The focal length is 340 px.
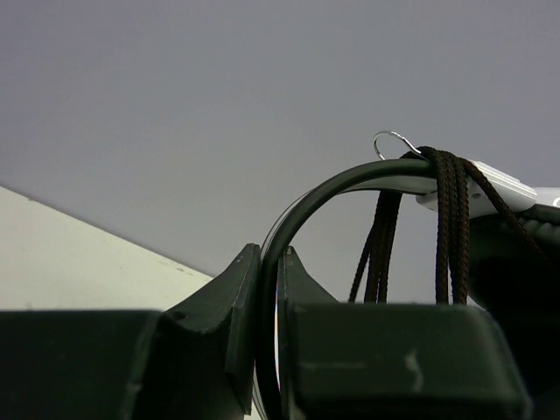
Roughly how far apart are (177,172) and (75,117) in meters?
0.19

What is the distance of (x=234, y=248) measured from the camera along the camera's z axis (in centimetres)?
74.5

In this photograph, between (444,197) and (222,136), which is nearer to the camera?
(444,197)

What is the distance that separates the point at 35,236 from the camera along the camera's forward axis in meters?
0.63

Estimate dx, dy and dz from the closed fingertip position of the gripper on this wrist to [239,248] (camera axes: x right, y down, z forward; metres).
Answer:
(-0.088, 0.058, 0.597)

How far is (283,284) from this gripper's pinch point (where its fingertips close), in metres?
0.05

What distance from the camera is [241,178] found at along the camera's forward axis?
2.128ft

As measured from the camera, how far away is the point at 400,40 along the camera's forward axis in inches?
19.65

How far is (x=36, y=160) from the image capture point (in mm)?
638

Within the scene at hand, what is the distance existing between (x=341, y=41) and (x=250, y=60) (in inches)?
5.51

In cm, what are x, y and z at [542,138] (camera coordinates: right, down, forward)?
(44.4, -13.0, 57.7)

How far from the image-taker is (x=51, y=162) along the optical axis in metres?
0.64

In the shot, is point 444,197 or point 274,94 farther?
point 274,94

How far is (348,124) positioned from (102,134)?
43.3 cm

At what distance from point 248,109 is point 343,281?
0.44 meters

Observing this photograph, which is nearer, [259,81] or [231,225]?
[259,81]

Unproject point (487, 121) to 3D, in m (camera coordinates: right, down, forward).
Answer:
(0.342, -0.155, 0.563)

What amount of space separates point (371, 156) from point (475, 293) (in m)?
0.45

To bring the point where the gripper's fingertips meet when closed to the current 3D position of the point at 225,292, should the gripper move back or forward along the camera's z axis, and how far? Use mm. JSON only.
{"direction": "back", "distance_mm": 57}

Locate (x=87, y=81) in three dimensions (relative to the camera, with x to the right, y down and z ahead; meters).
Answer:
(-0.320, -0.217, 0.553)

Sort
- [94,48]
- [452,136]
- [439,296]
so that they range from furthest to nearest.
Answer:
[452,136], [94,48], [439,296]

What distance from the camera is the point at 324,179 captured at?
2.108 feet

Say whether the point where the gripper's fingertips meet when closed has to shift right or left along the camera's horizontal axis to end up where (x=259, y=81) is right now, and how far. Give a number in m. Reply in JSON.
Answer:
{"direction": "left", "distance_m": 0.031}

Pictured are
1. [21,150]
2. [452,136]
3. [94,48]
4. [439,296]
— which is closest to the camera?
[439,296]

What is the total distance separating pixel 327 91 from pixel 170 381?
55.6 cm

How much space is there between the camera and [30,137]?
0.61 m

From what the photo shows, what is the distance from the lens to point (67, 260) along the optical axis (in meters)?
0.63
